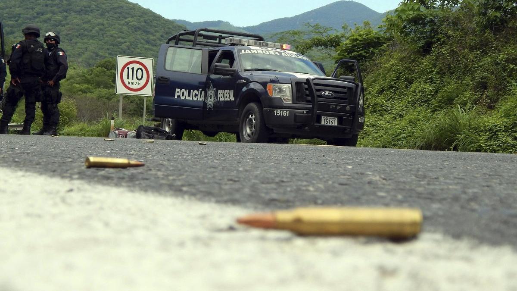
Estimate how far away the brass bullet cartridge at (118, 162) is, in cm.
326.4
